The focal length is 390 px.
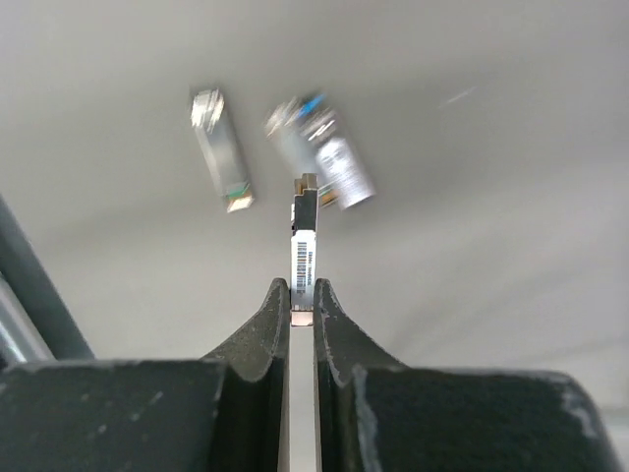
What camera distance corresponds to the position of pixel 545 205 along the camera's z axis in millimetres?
213

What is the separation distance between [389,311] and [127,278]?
15.5 cm

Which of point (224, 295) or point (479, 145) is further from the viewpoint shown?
point (224, 295)

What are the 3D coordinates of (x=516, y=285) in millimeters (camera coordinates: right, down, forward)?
(123, 28, 233)

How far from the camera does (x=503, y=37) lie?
177 mm

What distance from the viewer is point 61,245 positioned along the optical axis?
20.7cm

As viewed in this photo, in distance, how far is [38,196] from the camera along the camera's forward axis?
0.195 meters

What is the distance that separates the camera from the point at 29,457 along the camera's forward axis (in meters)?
0.029

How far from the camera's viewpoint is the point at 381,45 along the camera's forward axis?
176 mm

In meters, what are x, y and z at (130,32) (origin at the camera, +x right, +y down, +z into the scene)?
(-0.081, -0.091, 0.168)

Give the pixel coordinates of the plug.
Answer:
(303, 247)

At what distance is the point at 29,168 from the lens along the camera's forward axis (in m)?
0.190

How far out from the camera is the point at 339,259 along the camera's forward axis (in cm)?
21.9

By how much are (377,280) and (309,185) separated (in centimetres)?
11.6

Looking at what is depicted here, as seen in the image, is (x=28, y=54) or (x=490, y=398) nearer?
(x=490, y=398)

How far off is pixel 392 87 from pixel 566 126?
0.309ft

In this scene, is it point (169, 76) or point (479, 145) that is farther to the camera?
point (479, 145)

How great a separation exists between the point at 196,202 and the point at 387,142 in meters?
0.103
